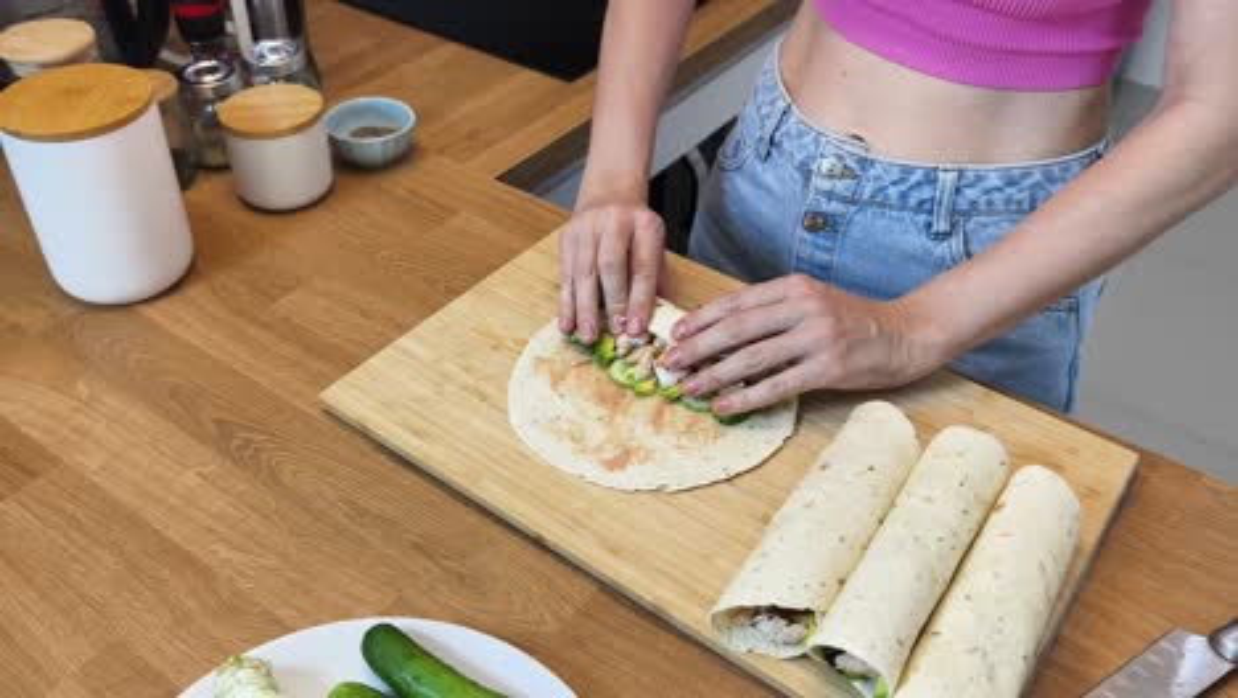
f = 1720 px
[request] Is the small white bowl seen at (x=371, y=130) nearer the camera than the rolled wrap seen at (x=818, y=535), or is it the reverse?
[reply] the rolled wrap
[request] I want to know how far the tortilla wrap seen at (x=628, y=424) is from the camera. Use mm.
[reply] about 1376 mm
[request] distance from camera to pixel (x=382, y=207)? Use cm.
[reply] about 161.5 cm
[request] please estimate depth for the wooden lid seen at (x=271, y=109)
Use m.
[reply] about 1.567 m
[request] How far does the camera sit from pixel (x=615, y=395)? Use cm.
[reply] about 140.3 cm
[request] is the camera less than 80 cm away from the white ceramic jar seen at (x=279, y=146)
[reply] no
